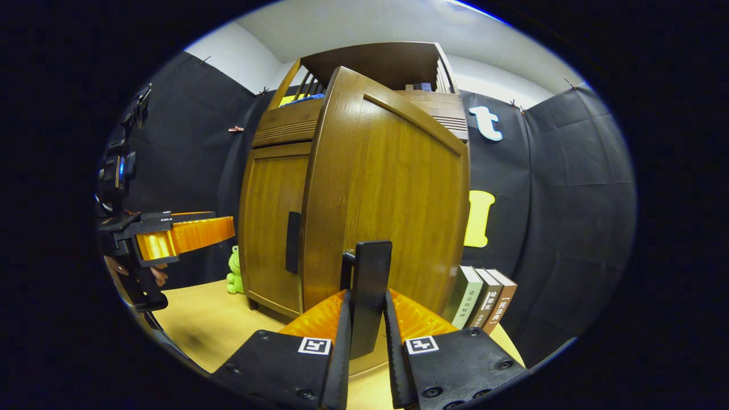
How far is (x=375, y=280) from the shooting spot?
0.118 metres

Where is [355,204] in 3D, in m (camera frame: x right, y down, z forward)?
(-0.008, -0.005, 0.153)

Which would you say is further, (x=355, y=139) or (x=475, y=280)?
(x=475, y=280)

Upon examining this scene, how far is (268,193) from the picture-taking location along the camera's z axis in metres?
0.408

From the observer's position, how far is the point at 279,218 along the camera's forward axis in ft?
1.303

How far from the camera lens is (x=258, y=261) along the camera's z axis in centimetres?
42.1

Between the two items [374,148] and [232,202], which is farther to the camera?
[232,202]

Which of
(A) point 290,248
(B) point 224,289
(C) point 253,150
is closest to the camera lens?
(A) point 290,248

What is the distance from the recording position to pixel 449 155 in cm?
25.3

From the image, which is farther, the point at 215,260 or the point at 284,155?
the point at 215,260

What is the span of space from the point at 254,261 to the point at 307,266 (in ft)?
1.371

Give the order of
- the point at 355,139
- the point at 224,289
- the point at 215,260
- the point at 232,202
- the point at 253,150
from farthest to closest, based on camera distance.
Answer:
the point at 232,202, the point at 215,260, the point at 224,289, the point at 253,150, the point at 355,139

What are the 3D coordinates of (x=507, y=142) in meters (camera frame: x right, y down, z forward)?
(0.810, -0.433, 0.742)

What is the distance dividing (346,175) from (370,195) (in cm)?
3.2

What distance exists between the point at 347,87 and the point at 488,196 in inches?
36.53

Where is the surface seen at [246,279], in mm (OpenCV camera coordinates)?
(-372, 250, 444)

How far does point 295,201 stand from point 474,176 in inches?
33.25

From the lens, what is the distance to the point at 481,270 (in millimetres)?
456

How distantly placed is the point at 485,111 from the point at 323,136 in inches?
45.22

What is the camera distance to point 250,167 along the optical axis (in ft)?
1.380

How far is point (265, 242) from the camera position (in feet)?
1.346

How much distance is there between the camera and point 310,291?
0.126 meters

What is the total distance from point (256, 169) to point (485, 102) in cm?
130.5
